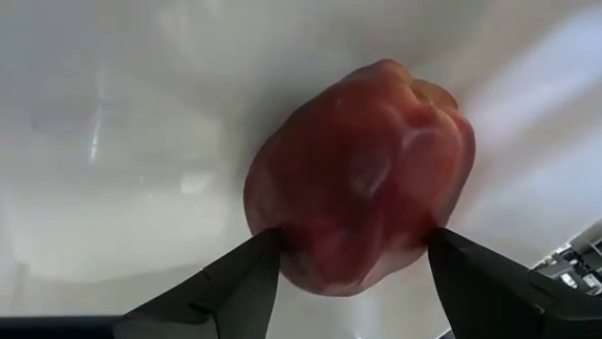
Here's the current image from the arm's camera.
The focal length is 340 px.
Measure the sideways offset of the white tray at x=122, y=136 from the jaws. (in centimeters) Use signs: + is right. -7.0
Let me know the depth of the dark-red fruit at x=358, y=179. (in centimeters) 9.5
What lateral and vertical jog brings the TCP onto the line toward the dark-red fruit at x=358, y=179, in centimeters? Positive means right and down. (-0.3, -2.5)
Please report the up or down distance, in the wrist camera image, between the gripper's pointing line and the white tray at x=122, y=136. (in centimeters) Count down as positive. -3.6
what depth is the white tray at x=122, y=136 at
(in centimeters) 9.8
